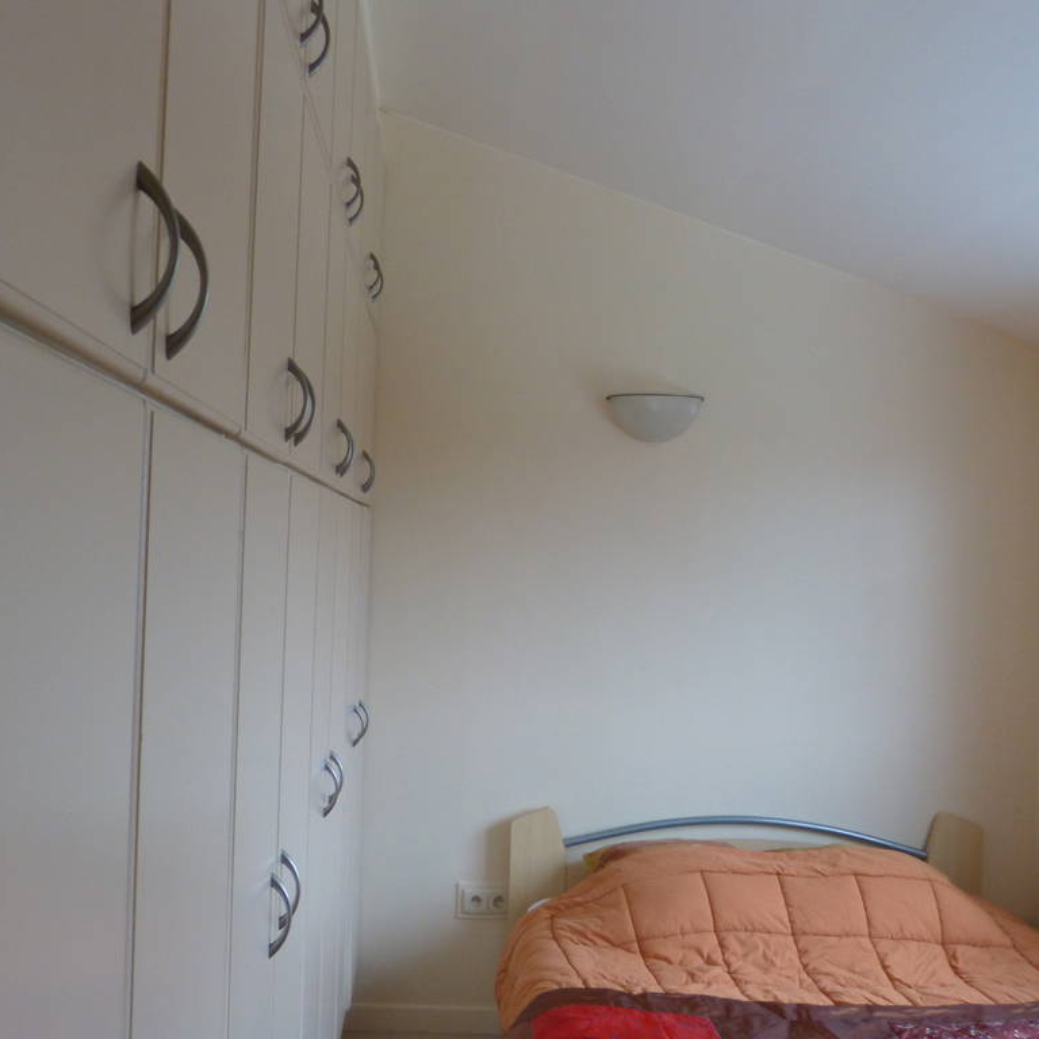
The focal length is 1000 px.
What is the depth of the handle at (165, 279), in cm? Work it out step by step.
Opposite edges: (143, 161), (137, 332)
Actual size ~ 12.6 cm
Size in pixels = sqrt((143 - 137)**2 + (332 - 161)**2) = 171 px
Distance from the camera = focal length * actual size / size in pixels = 1000 * 12.6 / 171 = 73.7 cm
